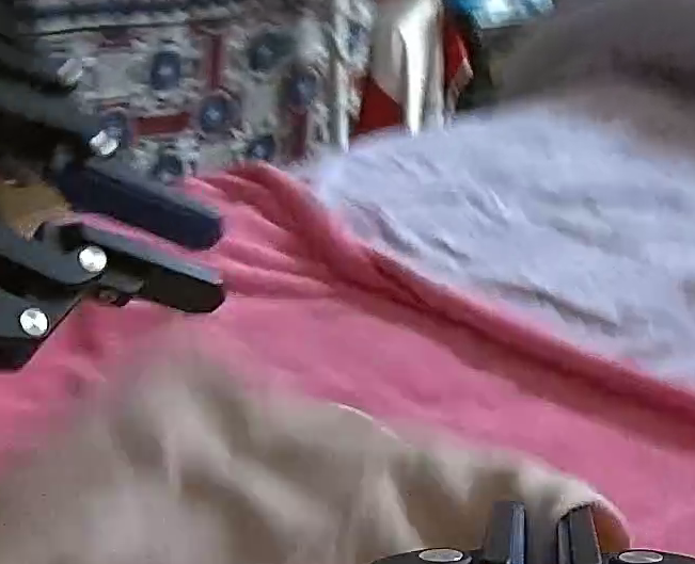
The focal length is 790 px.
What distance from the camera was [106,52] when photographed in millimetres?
1270

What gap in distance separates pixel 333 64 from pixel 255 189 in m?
1.064

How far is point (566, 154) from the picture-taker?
672mm

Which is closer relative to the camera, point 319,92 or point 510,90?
point 510,90

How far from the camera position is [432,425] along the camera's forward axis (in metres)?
0.350

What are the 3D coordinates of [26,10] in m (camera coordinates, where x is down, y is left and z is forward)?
(-0.424, 0.529, 1.147)

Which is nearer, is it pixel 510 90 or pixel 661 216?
pixel 661 216

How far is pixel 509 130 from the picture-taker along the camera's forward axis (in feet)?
2.356

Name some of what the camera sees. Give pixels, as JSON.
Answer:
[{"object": "beige knit garment", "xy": [185, 484]}]

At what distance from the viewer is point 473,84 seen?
1775mm

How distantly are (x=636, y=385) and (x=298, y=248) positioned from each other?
0.220m

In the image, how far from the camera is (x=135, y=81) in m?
1.325

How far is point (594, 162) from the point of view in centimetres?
65.5

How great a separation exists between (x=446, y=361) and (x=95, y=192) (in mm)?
210

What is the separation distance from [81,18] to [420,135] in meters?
0.792

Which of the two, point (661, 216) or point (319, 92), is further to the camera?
point (319, 92)

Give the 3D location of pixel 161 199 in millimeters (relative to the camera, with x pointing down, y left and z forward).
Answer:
(-26, 60, 250)

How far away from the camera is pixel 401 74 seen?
164.9 cm
